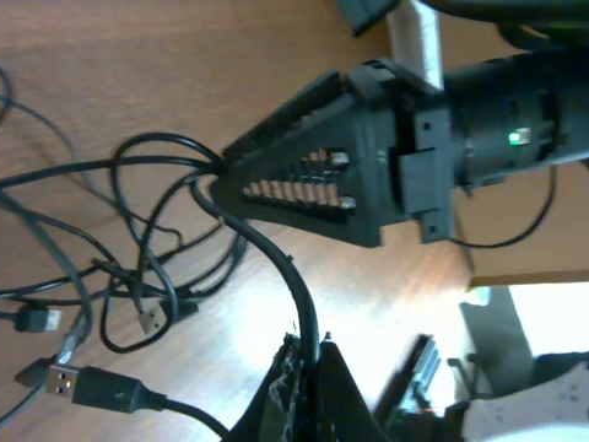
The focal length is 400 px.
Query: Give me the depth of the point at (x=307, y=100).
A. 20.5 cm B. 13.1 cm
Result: A
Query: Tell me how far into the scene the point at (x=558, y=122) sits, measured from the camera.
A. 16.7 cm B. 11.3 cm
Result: A
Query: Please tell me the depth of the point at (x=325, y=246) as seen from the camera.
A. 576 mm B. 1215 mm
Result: A
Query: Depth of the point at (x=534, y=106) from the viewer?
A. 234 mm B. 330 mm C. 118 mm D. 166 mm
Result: D
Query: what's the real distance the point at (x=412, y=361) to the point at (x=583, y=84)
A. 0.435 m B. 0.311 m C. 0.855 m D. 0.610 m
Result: D
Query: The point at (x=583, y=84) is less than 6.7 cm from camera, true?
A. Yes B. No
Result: B
